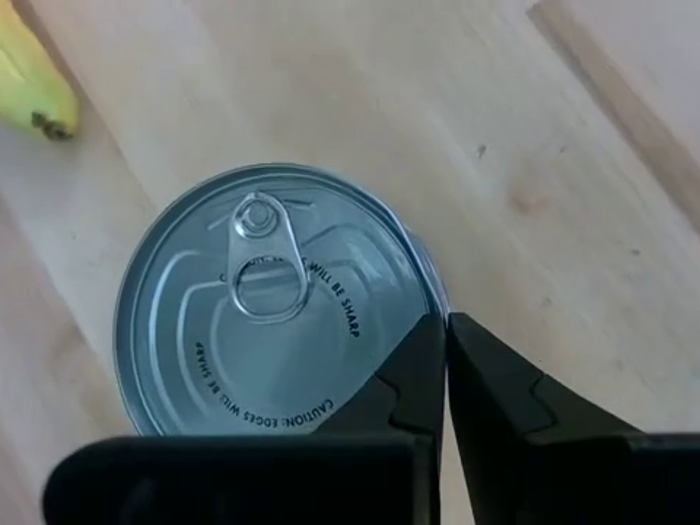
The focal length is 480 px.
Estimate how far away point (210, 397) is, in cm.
11.7
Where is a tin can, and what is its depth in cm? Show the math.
Position in the image: (280, 289)
Endpoints: (130, 416), (377, 200)
Size in pixels = sqrt((377 - 130)^2 + (416 - 200)^2) = 328 px
Actual size: about 8.2 cm
Distance from the camera = focal length * actual size / size in pixels = 480 * 8.2 / 328 = 12.0 cm
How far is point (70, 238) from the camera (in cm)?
16.3
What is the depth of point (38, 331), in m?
0.164
